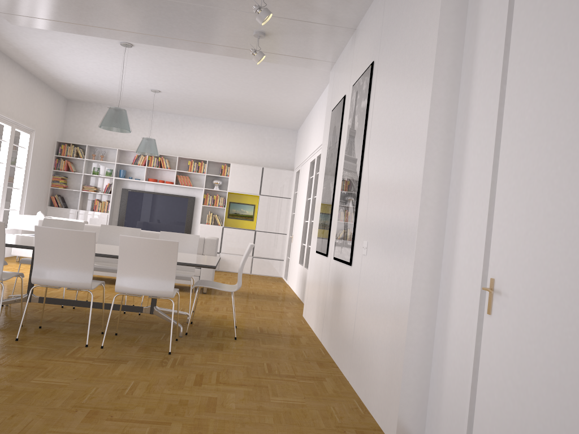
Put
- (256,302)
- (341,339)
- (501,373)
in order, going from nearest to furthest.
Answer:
(501,373)
(341,339)
(256,302)

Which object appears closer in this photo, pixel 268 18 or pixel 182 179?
pixel 268 18

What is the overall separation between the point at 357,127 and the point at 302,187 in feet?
17.0

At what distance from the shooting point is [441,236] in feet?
9.28

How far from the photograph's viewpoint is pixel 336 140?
18.4ft

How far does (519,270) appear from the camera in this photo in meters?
2.01

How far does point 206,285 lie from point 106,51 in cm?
460

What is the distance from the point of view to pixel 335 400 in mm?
3432

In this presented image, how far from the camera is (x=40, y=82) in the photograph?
994cm

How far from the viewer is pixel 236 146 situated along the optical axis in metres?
11.9

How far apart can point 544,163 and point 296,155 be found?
9.88 metres

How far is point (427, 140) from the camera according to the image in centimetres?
284

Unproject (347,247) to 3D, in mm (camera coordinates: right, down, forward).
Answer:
(512, 360, 4425)

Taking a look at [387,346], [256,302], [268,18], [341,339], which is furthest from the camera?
[256,302]

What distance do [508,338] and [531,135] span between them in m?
0.83

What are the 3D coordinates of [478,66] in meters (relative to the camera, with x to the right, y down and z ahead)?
(1.00, -0.75, 2.67)

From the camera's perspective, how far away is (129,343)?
428 cm

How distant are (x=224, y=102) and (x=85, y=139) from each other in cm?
378

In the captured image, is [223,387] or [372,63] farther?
[372,63]

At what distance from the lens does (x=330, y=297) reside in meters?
5.00

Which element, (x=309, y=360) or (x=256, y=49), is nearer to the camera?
(x=309, y=360)

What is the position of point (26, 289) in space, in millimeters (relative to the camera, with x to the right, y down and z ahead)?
(-3311, 1039, 6307)

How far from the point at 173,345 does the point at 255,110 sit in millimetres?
6854
